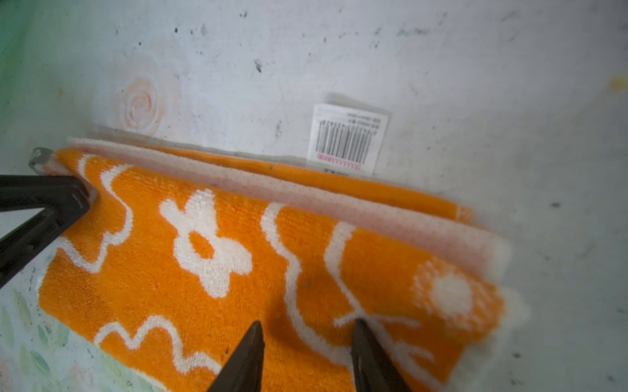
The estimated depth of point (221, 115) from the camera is 5 in.
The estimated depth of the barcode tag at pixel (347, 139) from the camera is 4 in.
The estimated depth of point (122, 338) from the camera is 5 in.
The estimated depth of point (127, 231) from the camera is 5 in.
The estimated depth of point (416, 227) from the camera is 3 in.
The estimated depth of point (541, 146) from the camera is 3 in.
